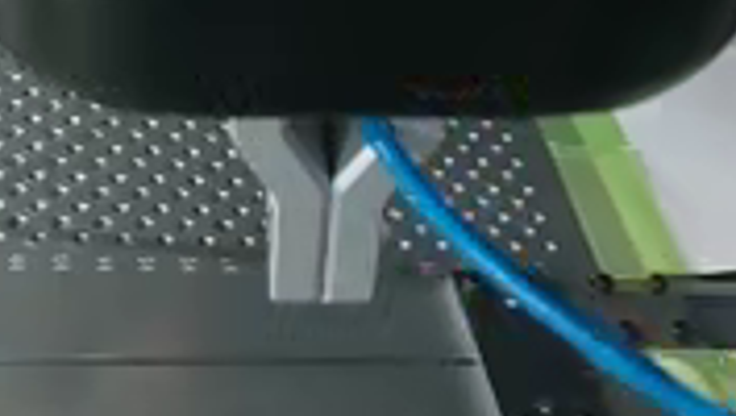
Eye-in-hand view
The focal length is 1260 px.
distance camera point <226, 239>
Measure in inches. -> About 23.8 in
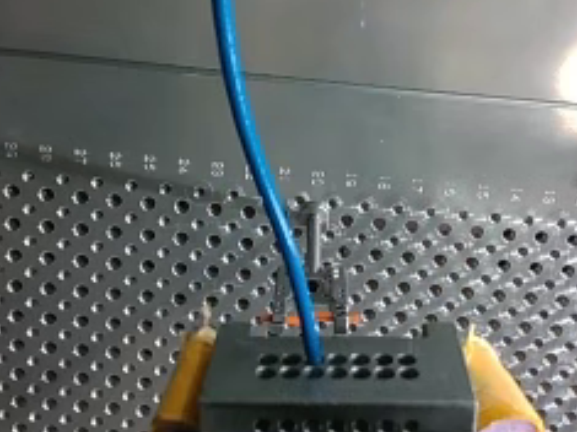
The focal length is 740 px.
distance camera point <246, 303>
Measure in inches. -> About 18.4 in
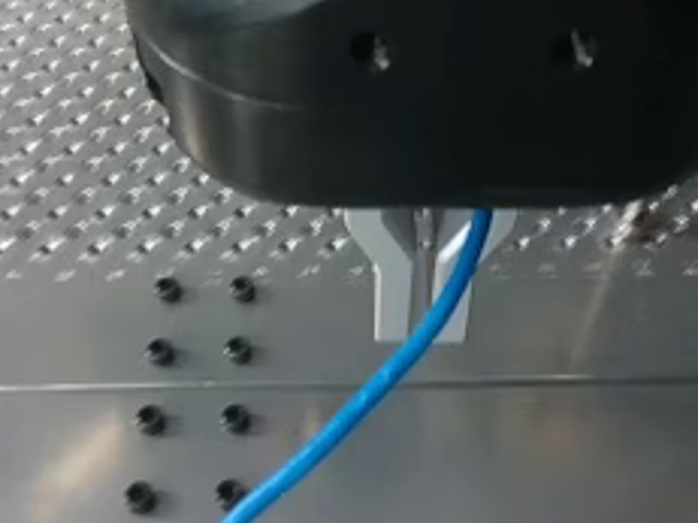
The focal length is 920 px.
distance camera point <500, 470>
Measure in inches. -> About 12.7 in
